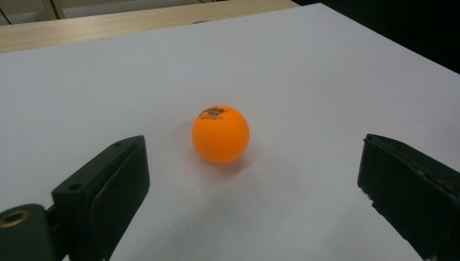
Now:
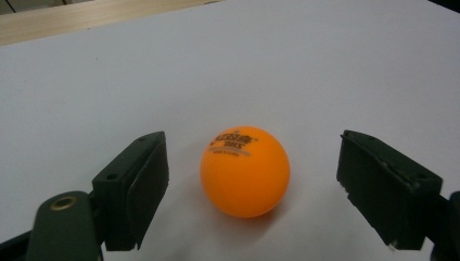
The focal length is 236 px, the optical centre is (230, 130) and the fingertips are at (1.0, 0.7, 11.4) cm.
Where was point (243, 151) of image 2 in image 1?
[219, 117]
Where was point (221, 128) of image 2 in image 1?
[207, 107]
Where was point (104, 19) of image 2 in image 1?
[100, 32]
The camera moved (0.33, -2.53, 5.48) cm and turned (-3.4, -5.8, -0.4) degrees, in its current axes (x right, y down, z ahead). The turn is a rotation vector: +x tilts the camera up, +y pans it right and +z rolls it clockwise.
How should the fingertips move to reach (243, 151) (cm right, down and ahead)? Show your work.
In image 1: (219, 117)
Lens distortion: small
Corrected for the turn = (219, 117) rotated by (3.4, 5.8, 0.4) degrees = (243, 103)
Disparity in y = 103 - 151 = -48 px
Pixels from centre = 103 - 130 = -27 px
Depth = (focal length × move down - pixels from centre × move ahead) / disparity = (236 × (-2.53) - (-27) × 5.48) / (-48) = (-597.08 - (-147.96)) / (-48) = -449.12 / (-48) = 9.4 cm
Right of the camera = (x - centre x) × depth / focal length = (243 - 230) × 9.4 / 236 = 0.5 cm
Down from the camera = (y - centre y) × depth / focal length = (151 - 130) × 9.4 / 236 = 0.8 cm
From the fingertips = (right, down, depth) - fingertips = (0.5, 0.8, 9.4) - (1.0, 0.7, 11.4) = (-0.5, 0.1, -2.0) cm
If I closed now, would that point be between the fingertips? yes
